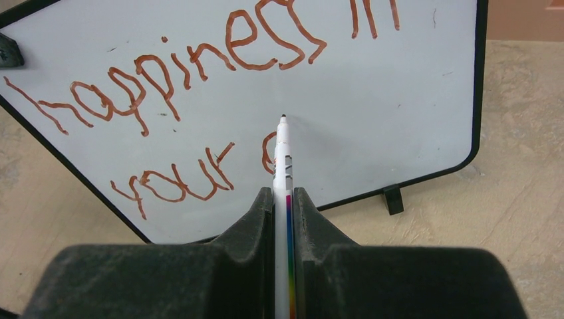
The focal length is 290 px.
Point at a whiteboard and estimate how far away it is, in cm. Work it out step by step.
Location: (157, 133)
Opposite edges: (20, 121), (479, 121)
Span in the image = 479 - 20 = 459 px
True span ≈ 31.6 cm
Distance from the camera = focal length · true span / span in the image = 290 · 31.6 / 459 = 20.0 cm
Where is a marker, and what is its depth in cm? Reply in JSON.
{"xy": [282, 187], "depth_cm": 13.9}
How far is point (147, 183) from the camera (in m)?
0.228
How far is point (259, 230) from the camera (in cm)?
8.8
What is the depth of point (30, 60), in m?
0.167
